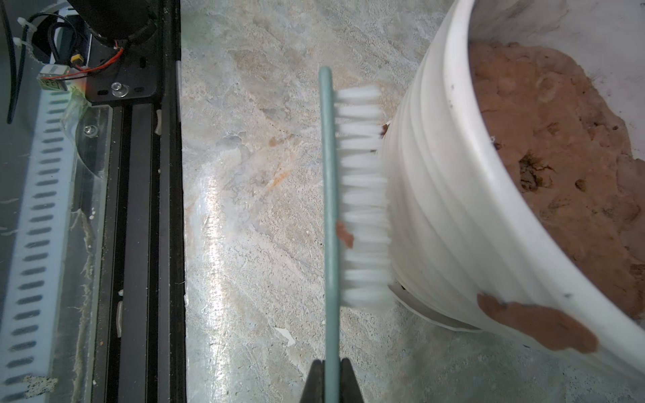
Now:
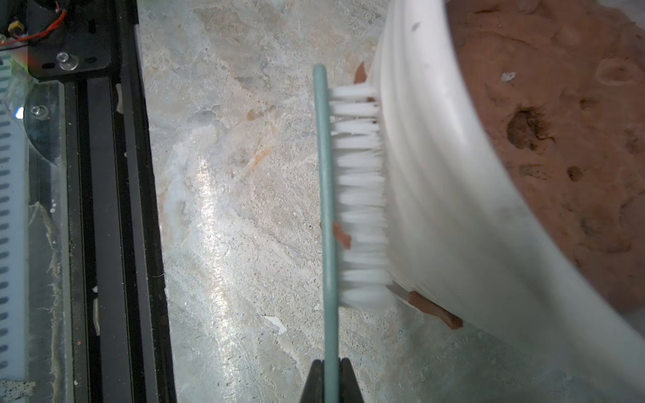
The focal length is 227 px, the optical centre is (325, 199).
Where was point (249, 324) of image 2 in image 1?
[260, 334]
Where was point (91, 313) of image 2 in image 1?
[115, 315]
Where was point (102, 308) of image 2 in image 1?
[125, 310]
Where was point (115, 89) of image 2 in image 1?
[155, 114]
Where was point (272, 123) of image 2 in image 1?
[291, 150]
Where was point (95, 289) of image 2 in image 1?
[120, 292]
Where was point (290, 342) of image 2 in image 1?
[298, 355]
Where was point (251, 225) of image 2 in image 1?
[267, 240]
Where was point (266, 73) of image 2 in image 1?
[288, 106]
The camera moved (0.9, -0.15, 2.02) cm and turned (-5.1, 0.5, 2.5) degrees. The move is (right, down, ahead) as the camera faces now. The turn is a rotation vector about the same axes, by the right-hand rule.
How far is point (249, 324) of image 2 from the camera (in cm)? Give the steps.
In image 1: (260, 334)
Lens distortion: small, but non-square pixels can throw off triangulation
Depth ≈ 19.7 cm
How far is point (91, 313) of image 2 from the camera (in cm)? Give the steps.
In image 1: (115, 315)
Lens distortion: small, but non-square pixels can throw off triangulation
Depth ≈ 18.7 cm
